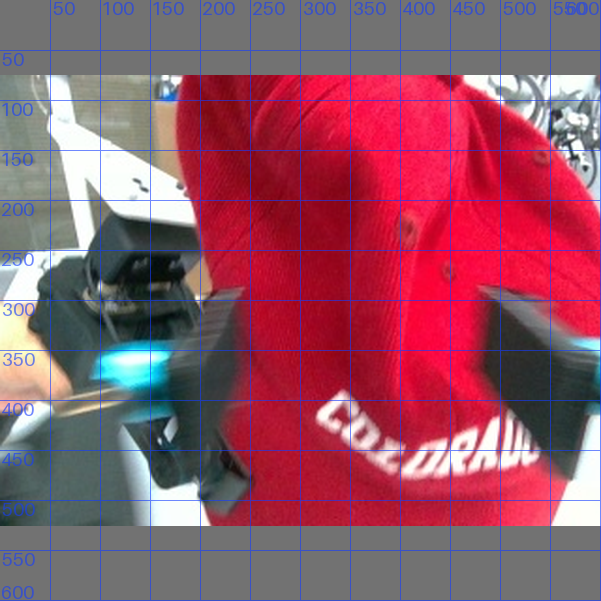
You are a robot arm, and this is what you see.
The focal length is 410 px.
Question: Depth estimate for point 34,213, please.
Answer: 245.1 centimetres.

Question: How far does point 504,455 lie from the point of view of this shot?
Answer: 13.2 centimetres.

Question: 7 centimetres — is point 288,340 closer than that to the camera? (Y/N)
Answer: N.

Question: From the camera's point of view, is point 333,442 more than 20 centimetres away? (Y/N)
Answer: N.

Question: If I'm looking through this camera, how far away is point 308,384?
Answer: 13.4 centimetres.

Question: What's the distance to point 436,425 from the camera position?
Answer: 12.7 centimetres.

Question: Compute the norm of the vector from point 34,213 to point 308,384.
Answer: 284.6 centimetres.

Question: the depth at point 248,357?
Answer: 14.3 centimetres.

